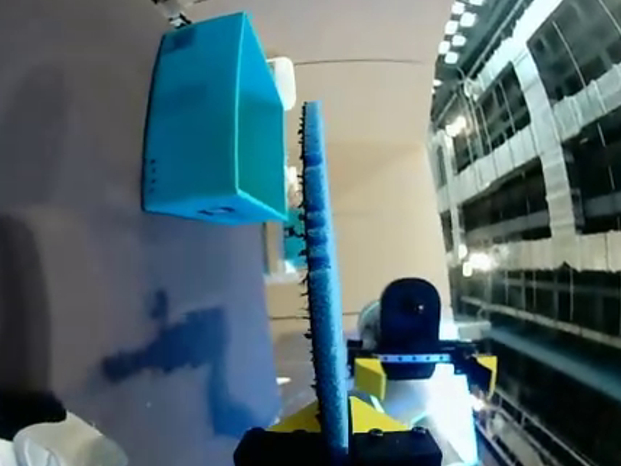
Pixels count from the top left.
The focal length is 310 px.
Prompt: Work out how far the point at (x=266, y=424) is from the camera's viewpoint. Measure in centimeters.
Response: The point at (x=266, y=424) sits about 78.9 cm away.

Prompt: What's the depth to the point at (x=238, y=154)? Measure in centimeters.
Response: Close to 73.9 cm.

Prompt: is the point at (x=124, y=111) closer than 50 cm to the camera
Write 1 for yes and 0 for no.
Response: 1

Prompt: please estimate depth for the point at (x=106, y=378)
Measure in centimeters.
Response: I'd estimate 24.9 cm.

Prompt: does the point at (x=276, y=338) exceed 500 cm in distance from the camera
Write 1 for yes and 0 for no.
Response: 0

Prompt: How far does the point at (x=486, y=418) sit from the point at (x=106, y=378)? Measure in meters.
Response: Roughly 7.775 m.

